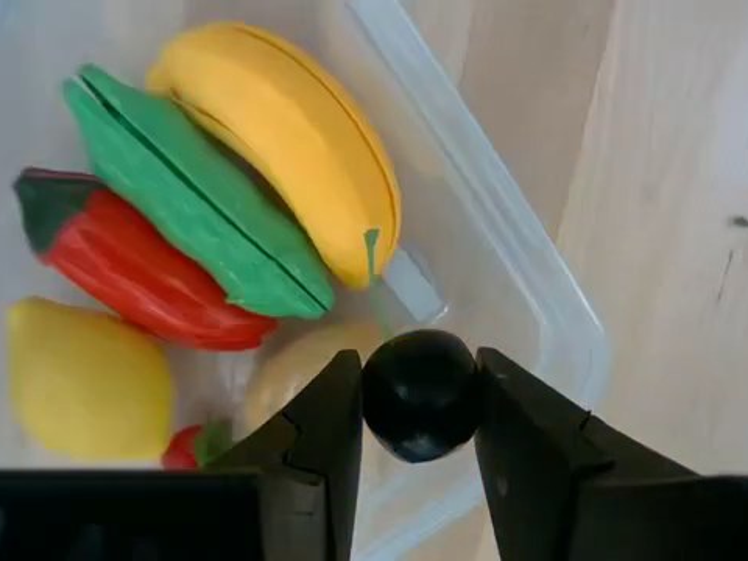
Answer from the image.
Report the point-to-point distance between the red pepper at <137, 273> and the green pod at <190, 186>. Answer in a sentence.
Answer:
It's about 1.2 inches.
Ignore everything else; how wide is the red pepper at <137, 273>? Tell me briefly.
Answer:
Close to 1.1 inches.
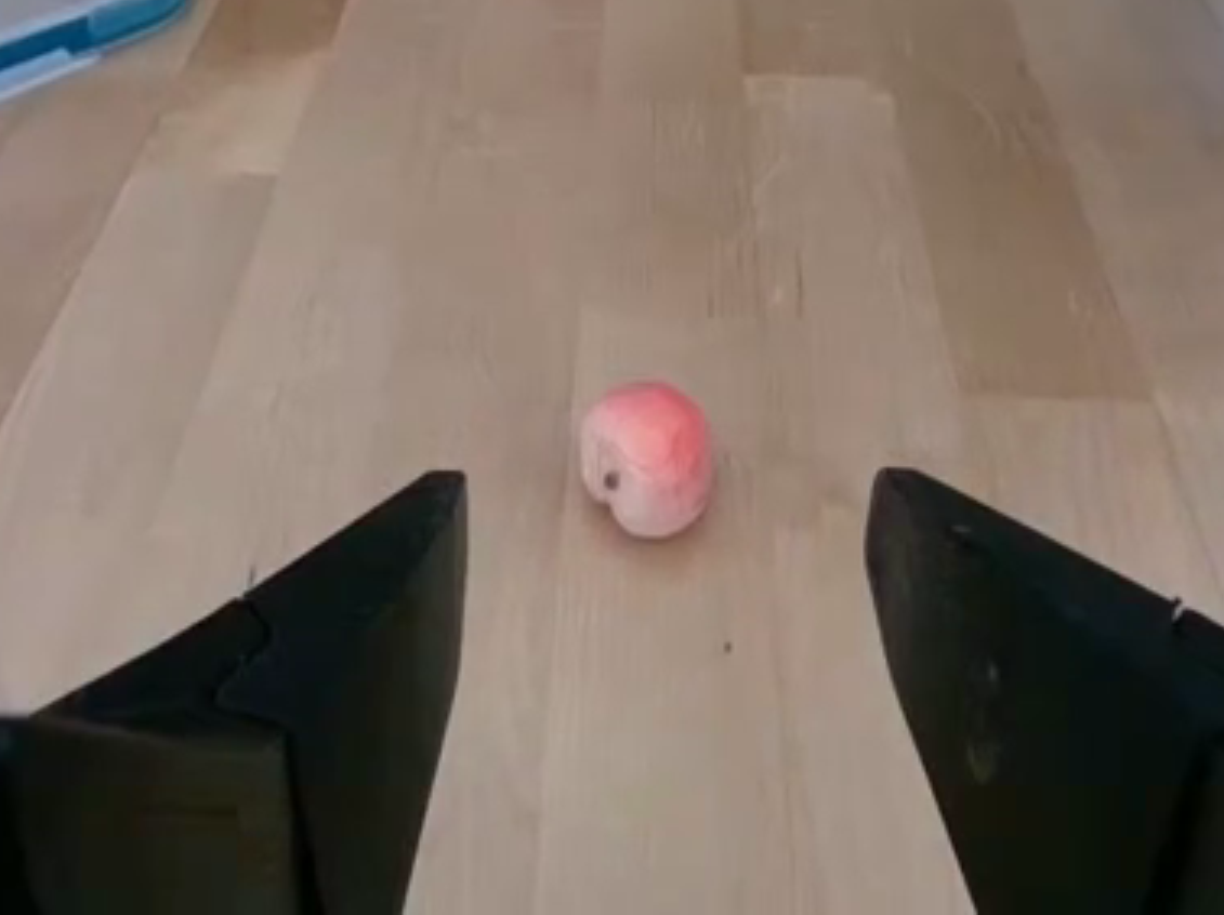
Ignore everything else; how wide is the small round peach-pink fruit at <647, 455>? Tell me briefly.
Answer:
Close to 1.1 inches.
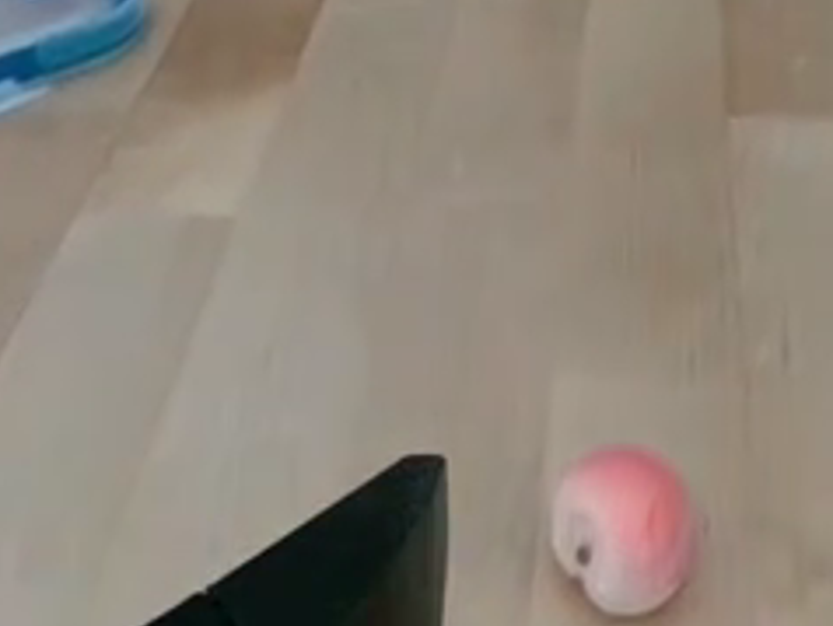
Ignore everything else; how wide is the pink peach at <621, 533>? Tell me briefly.
Answer:
Close to 1.1 inches.
